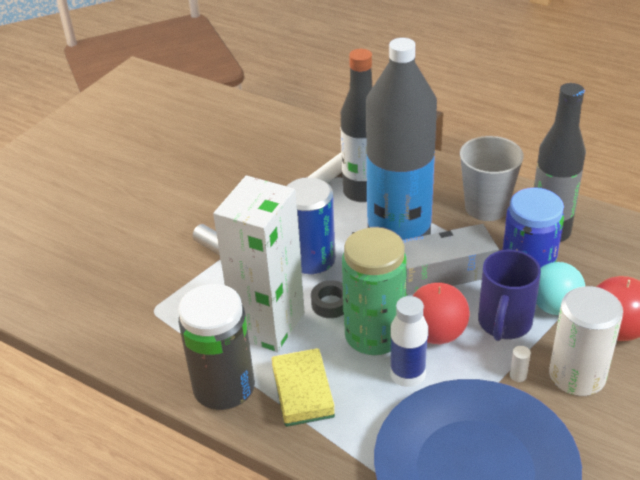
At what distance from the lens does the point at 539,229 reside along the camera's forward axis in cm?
116.0

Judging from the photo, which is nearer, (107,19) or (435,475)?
(435,475)

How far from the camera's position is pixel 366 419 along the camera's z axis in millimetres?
1069

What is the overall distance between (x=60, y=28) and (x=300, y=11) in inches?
38.58

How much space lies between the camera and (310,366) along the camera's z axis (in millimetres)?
1101

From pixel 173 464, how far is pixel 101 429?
216 mm

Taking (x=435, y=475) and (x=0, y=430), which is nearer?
(x=435, y=475)

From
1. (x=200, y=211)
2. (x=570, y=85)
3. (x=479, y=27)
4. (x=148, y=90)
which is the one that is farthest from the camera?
(x=479, y=27)

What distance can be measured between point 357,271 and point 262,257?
0.358 feet

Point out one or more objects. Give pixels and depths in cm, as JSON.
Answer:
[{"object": "box", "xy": [262, 258], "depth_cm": 104.9}, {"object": "cylinder", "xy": [520, 363], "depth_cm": 107.9}]

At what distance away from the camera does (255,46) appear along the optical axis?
11.759 feet

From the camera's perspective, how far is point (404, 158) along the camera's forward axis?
1.15 meters

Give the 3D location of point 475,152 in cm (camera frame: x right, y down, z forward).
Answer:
(22.2, -12.5, 132.0)

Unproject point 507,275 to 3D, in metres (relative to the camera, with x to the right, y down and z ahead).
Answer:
(0.237, 0.045, 1.170)

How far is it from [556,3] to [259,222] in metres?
3.05

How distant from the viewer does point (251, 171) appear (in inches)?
56.47

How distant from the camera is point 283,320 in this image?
1140 millimetres

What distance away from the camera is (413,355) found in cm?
106.5
